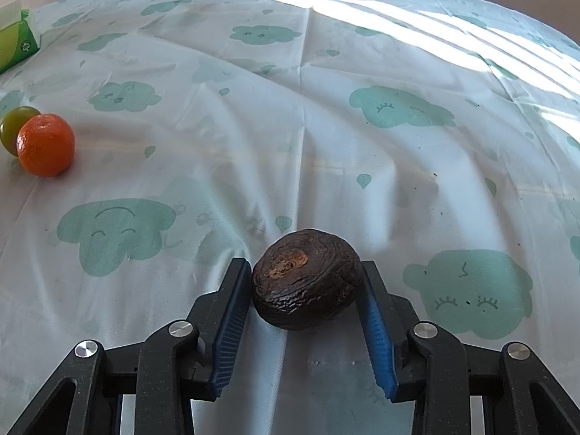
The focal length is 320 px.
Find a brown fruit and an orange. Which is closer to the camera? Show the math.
Brown fruit: pixel (310, 273), depth ≈ 10.1 cm
Orange: pixel (44, 138), depth ≈ 14.1 cm
Comparison: 10.1 < 14.1
Answer: brown fruit
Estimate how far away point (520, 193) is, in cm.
15.9
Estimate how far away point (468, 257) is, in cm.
13.3
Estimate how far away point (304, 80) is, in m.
0.216
